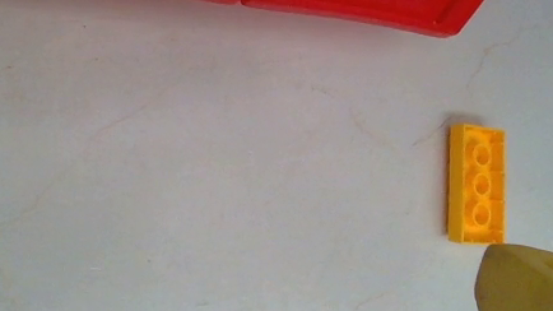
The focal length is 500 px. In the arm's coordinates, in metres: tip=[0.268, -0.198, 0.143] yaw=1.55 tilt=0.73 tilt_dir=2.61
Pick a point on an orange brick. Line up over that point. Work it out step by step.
Orange brick: at (477, 182)
Spot straight below the gripper: (104, 218)
Error right in the image ≈ 0.206 m
Error up in the image ≈ 0.011 m
Image right, in the arm's axes = (cos(yaw), sin(yaw)) = (cos(1.55), sin(1.55)) = (0.021, 1.000)
Image up, in the arm's axes = (-sin(yaw), cos(yaw)) = (-1.000, 0.021)
Move = error right * image right + error up * image up = 0.206 * (0.021, 1.000) + 0.011 * (-1.000, 0.021) = (-0.007, 0.206) m
Goal = tip + move = (0.268, -0.198) + (-0.007, 0.206) = (0.261, 0.008) m
Length of the move = sqrt((-0.007)^2 + 0.206^2) = 0.206 m
Lined up before moving (within 0.02 m)? 0.206 >= 0.02, so no
